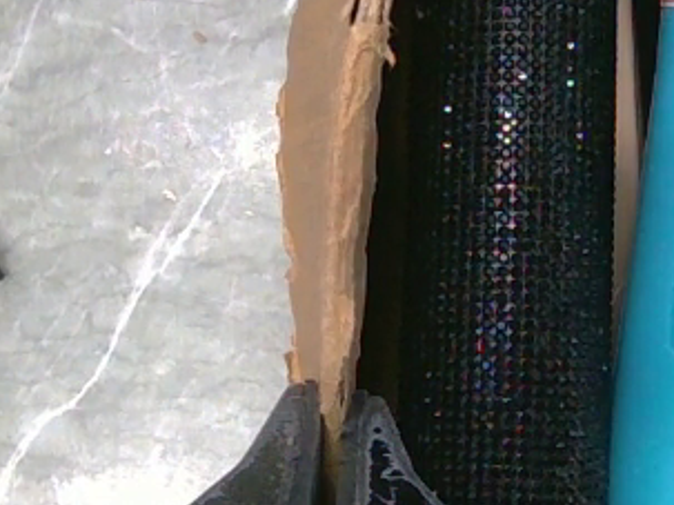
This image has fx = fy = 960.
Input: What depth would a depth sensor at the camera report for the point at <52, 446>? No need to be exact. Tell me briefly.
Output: The point at <52, 446> sits about 29 cm away.
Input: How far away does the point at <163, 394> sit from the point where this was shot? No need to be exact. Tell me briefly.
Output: Depth: 29 cm.
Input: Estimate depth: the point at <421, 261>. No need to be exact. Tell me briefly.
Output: Roughly 16 cm.
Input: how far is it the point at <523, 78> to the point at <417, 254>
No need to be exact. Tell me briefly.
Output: 3 cm
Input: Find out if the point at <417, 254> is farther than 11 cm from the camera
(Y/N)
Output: Y
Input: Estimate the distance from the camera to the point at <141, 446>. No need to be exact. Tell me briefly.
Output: 29 cm.
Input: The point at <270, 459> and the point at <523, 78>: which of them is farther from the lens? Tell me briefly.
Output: The point at <523, 78> sits farther back.
